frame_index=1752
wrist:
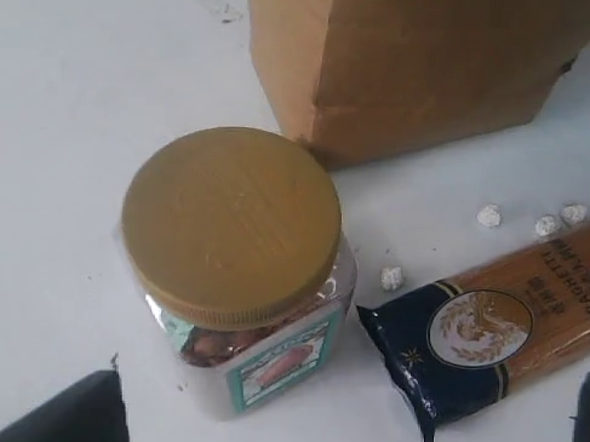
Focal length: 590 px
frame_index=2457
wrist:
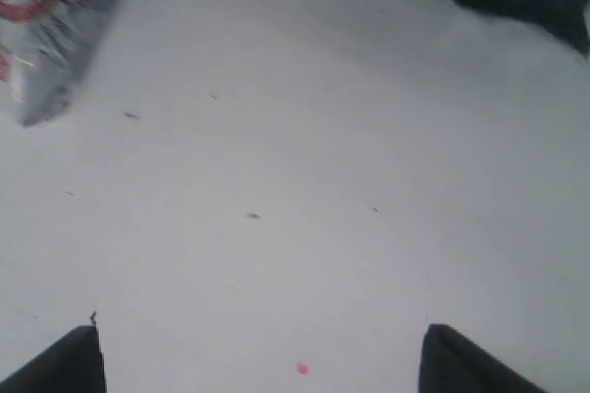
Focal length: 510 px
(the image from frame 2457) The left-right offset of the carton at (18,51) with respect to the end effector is 3.8 inches left.
